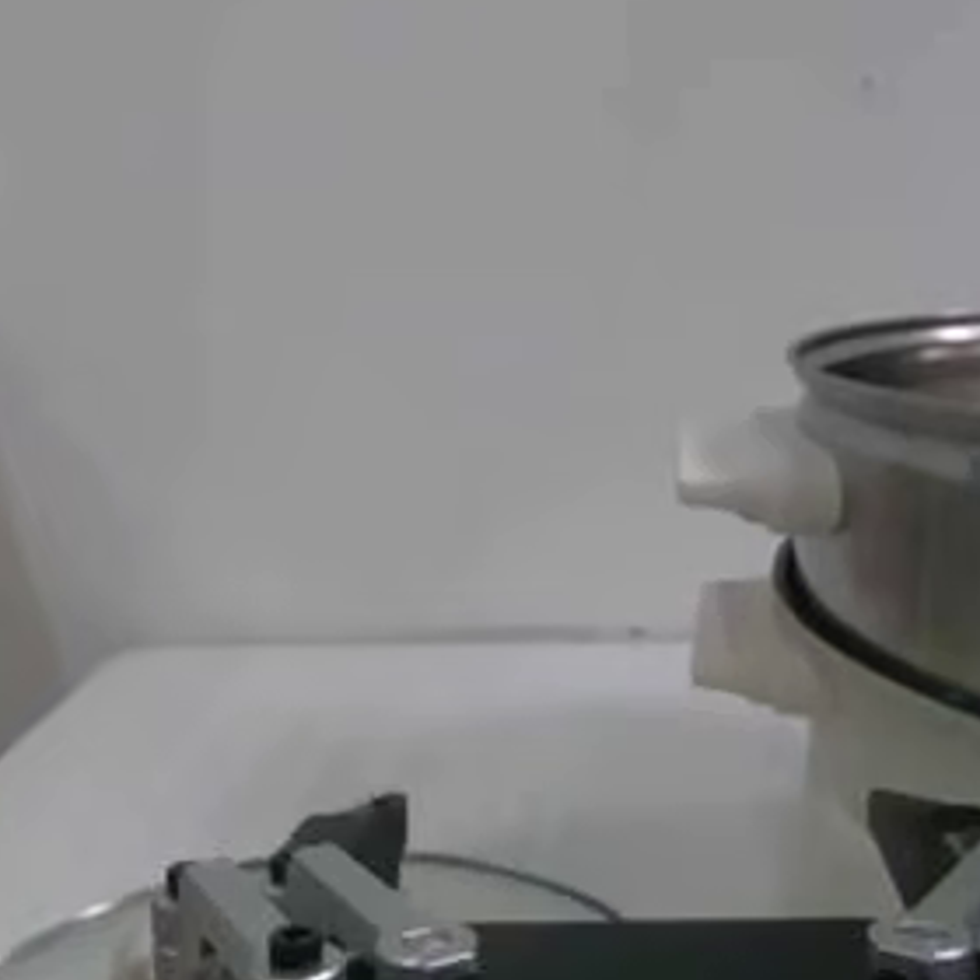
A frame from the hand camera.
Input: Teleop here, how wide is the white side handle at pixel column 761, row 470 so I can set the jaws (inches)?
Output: 1.7 inches
